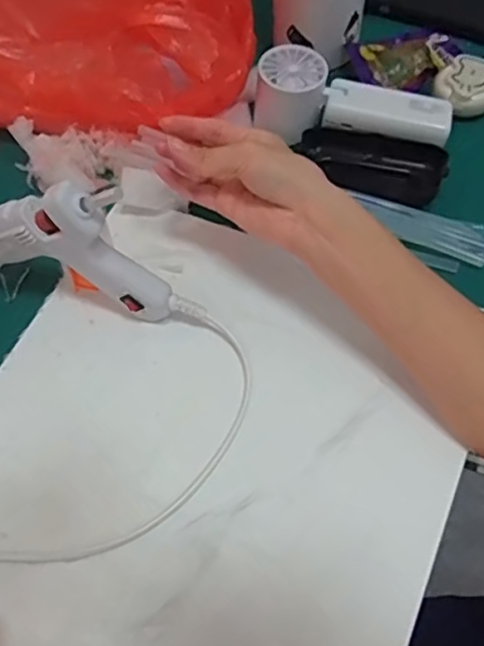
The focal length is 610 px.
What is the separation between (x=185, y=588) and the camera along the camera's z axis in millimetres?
326

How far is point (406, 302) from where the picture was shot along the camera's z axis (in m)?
0.354

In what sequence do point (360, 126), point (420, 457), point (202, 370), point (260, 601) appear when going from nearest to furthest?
point (260, 601)
point (420, 457)
point (202, 370)
point (360, 126)

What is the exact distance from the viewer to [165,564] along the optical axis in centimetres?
33.3

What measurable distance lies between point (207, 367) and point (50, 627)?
18.1 centimetres

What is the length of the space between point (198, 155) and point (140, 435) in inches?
6.98

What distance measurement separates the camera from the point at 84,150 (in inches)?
19.53

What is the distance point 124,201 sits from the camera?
1.529 feet

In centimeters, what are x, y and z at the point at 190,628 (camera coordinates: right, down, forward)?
(-2.8, 16.6, 31.5)

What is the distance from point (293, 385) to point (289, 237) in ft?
0.304

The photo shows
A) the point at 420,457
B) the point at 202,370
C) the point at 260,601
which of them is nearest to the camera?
the point at 260,601

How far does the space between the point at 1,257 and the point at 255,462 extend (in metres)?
0.216

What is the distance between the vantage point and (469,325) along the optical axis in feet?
1.162

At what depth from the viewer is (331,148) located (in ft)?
1.621

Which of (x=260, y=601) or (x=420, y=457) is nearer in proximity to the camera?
(x=260, y=601)

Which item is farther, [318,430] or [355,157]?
[355,157]

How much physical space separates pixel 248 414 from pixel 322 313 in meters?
0.090

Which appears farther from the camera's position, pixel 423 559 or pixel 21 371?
pixel 21 371

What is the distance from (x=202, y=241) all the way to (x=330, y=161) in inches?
4.86

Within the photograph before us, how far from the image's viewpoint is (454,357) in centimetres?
35.0

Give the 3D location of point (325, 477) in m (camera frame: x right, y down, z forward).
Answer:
(0.049, 0.092, 0.356)

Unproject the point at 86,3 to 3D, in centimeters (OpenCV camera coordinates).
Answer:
(-12.6, -25.4, 50.2)

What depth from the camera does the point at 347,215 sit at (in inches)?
14.11
